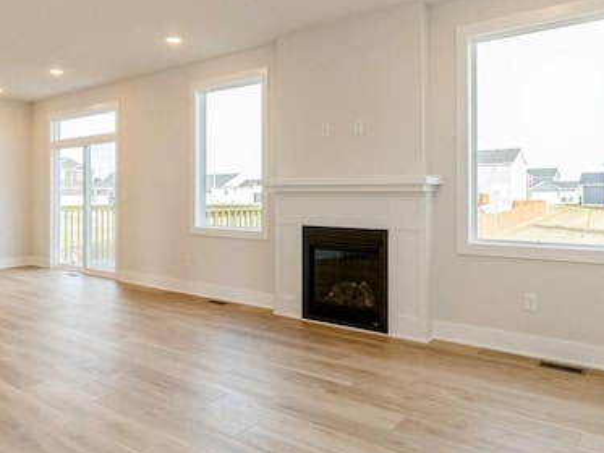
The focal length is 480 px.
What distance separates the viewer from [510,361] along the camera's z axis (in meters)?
3.52

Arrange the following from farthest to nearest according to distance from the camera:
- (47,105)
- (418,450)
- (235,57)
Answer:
1. (47,105)
2. (235,57)
3. (418,450)

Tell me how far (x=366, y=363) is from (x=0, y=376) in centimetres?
240

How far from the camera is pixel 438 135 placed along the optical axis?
3942mm

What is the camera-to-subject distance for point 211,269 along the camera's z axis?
553 cm

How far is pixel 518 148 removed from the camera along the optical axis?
3.74 m

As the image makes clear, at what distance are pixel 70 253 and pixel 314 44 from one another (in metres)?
5.24

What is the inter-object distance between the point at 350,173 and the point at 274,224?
1.06m

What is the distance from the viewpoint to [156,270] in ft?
20.0

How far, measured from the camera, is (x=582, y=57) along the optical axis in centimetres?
344

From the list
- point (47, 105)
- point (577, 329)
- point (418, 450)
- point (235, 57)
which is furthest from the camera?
point (47, 105)

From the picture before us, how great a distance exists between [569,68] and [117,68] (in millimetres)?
4893

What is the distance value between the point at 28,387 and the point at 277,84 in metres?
3.33

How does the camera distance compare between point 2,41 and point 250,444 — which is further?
point 2,41

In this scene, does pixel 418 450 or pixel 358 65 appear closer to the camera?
pixel 418 450

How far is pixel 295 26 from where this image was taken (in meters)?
4.41

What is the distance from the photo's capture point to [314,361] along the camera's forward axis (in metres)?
3.46

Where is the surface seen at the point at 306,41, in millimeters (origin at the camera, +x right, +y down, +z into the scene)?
(41, -1765, 4489)

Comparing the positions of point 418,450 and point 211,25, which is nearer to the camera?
point 418,450

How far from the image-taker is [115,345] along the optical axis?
373cm

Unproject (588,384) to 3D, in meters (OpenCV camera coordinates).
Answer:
(1.76, 0.96, 3.13)

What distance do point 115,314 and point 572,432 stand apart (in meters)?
3.81

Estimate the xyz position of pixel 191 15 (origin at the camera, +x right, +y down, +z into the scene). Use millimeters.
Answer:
(-960, -1839, 4056)
